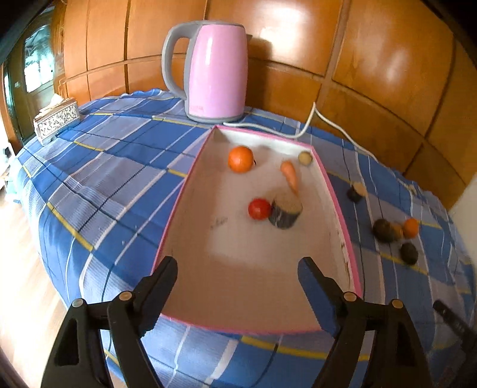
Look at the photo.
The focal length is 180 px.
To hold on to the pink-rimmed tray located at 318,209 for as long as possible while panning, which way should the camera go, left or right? right
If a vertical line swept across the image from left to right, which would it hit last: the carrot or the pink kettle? the carrot
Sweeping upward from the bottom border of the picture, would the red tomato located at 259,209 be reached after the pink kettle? no
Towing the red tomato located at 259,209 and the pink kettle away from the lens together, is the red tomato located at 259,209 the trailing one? yes
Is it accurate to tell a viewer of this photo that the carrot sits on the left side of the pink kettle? no
